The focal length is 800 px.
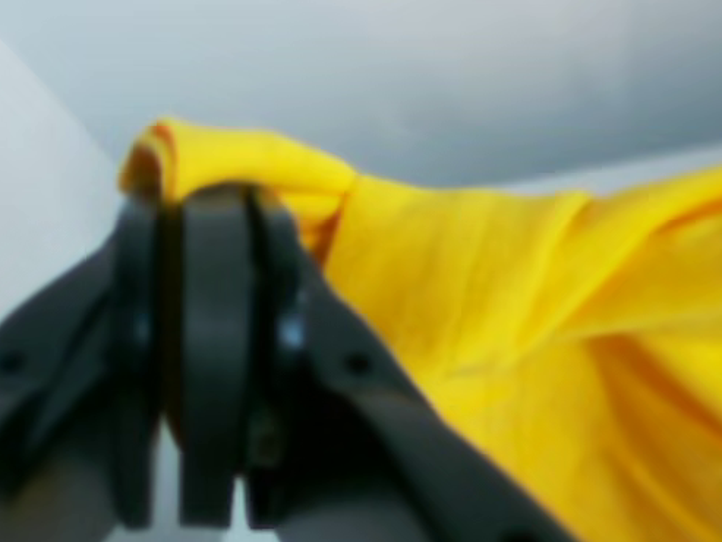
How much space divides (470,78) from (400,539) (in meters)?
0.673

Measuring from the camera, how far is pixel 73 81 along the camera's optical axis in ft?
2.306

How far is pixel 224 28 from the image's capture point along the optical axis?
0.666 metres

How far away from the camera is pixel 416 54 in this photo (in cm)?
69.0

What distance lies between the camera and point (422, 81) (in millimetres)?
716

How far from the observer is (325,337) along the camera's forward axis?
0.092 m

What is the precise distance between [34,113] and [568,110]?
47.0 cm

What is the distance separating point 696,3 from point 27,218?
0.554 m

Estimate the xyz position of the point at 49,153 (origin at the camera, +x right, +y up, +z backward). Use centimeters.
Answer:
(-28.6, 10.9, -69.4)

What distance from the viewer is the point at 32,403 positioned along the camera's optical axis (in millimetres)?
74

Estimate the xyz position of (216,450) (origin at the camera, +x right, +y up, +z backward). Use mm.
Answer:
(-18, -22, -96)

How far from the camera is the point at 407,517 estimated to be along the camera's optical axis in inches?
2.76

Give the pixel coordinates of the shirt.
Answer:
[708, 337]

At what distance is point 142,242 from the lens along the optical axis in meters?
0.096
